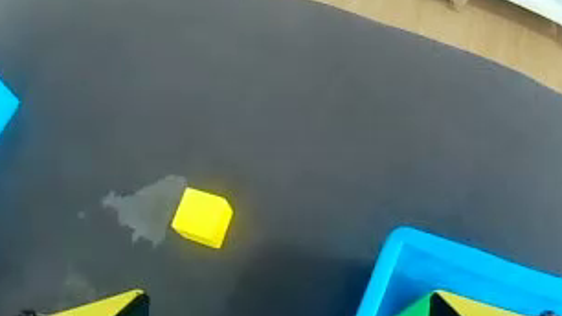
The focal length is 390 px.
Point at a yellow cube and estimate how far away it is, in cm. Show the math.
Position in the image: (202, 219)
Edge pixels: (177, 208), (227, 225)
Span in pixels = √((227 - 177)² + (225 - 208)²) = 53 px
Real span ≈ 3.7 cm
Distance from the camera = focal length · real span / span in pixels = 390 · 3.7 / 53 = 27.2 cm
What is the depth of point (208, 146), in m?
0.31
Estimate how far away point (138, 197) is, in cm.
29.3
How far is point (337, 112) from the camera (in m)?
0.32
